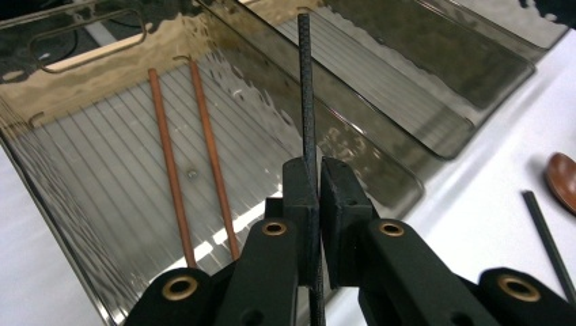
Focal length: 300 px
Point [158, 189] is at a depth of 222 mm.
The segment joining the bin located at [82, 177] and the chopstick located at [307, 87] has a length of 191 mm.
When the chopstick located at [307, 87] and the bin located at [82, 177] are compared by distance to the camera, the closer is the chopstick.
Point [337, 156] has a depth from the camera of 206 mm.
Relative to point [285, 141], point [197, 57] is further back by 40 mm.
